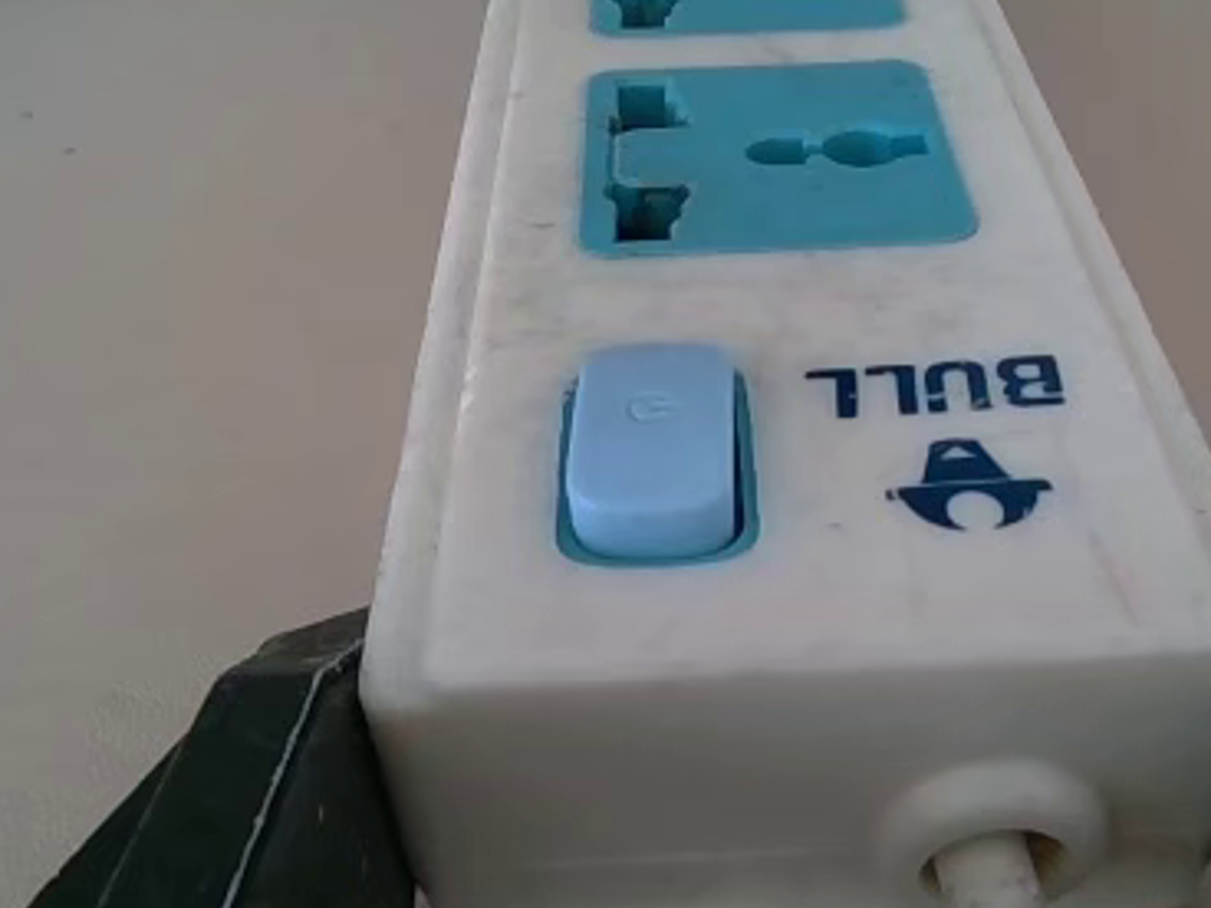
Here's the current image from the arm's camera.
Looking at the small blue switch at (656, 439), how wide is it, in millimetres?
Probably around 11 millimetres.
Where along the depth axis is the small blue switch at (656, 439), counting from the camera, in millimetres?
83 millimetres from the camera.
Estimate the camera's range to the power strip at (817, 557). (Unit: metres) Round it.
0.08 metres or so.
